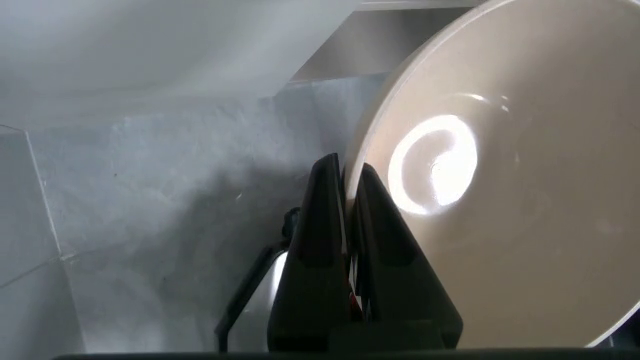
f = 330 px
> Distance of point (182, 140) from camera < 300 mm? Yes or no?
No.
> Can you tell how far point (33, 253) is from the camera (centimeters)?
About 50.1 cm.
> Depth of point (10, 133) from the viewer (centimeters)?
About 51.3 cm.
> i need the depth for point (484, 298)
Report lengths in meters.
About 0.176 m.
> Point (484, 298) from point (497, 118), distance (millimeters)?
About 101 mm.
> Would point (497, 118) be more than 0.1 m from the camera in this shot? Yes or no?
Yes.
